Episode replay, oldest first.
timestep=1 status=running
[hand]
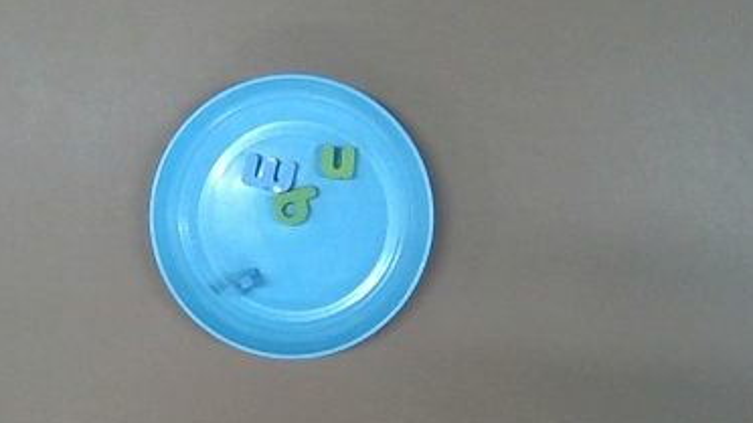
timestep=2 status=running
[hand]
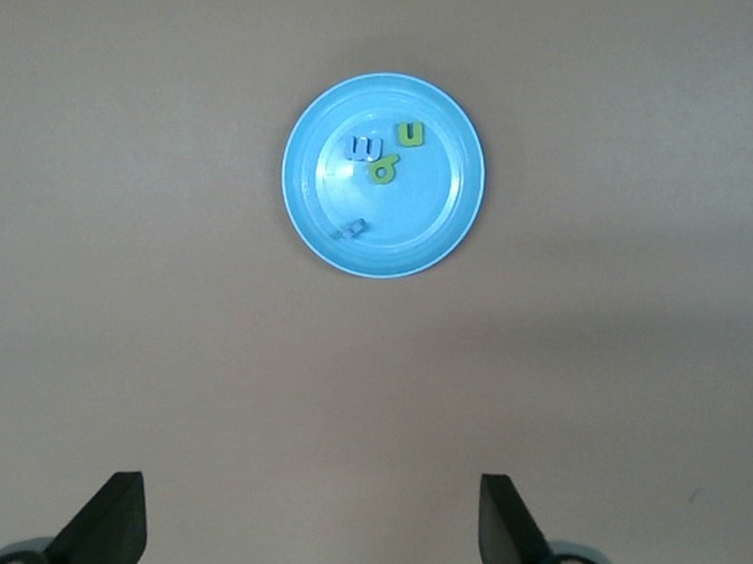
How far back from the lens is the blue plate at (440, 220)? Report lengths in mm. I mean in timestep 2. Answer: 575 mm
